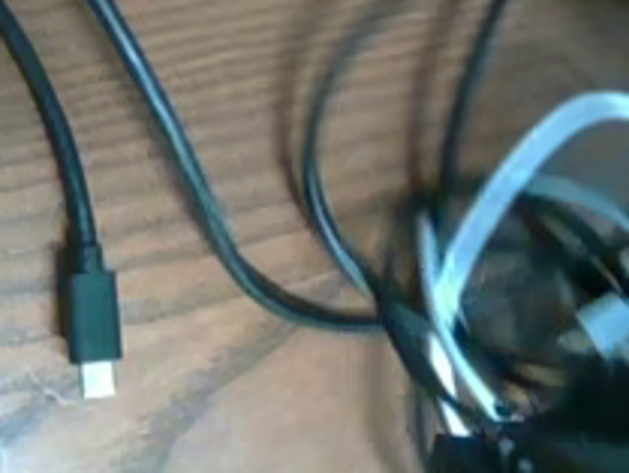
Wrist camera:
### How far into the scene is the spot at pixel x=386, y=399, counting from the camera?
0.277 m

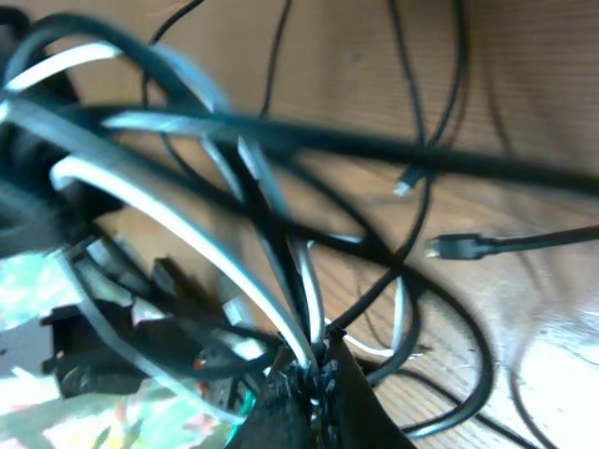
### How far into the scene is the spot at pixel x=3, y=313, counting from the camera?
0.862 m

